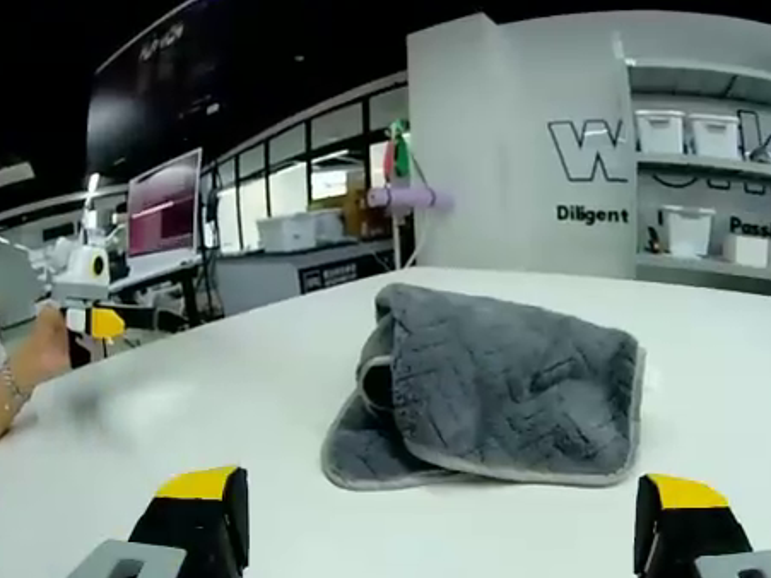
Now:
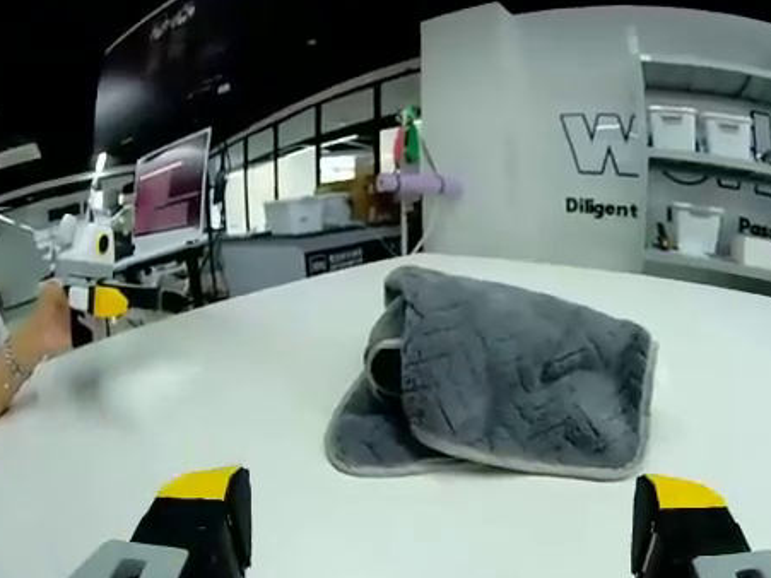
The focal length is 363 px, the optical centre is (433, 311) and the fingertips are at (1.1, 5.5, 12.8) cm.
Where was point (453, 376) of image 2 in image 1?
[443, 389]
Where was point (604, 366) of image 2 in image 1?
[592, 375]
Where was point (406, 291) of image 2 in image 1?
[394, 309]
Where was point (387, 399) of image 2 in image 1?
[380, 414]
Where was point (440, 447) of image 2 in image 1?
[432, 459]
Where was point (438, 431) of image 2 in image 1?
[430, 444]
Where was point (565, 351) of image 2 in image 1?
[553, 361]
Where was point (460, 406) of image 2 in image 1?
[451, 418]
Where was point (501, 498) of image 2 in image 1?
[494, 507]
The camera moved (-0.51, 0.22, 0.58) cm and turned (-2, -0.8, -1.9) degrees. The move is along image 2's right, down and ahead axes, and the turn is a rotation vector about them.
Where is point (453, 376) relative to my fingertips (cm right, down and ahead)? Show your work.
Match in image 1: (443, 389)
Lens distortion: small
Without the rotation = (443, 389) rotated by (2, 0.8, 1.9) degrees = (446, 376)
Disparity in x = 446 - 453 = -7 px, too small to triangulate
Estimated depth ≈ 22.3 cm
Right of the camera = (x - centre x) * depth / focal length = (453 - 433) * 22.3 / 363 = 1.2 cm
Down from the camera = (y - centre y) * depth / focal length = (376 - 311) * 22.3 / 363 = 4.0 cm
From the fingertips = (right, down, depth) - fingertips = (1.2, 4.0, 22.3) - (1.1, 5.5, 12.8) = (0.1, -1.5, 9.5) cm
Between the fingers? no
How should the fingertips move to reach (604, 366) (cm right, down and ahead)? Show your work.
Match in image 1: (592, 375)
Lens distortion: too large to triangulate
Estimated depth ≈ 23.9 cm
Right of the camera ≈ 12.3 cm
Down from the camera ≈ 4.0 cm
From the fingertips = (right, down, depth) - fingertips = (12.3, 4.0, 23.9) - (1.1, 5.5, 12.8) = (11.2, -1.5, 11.1) cm
Between the fingers? no
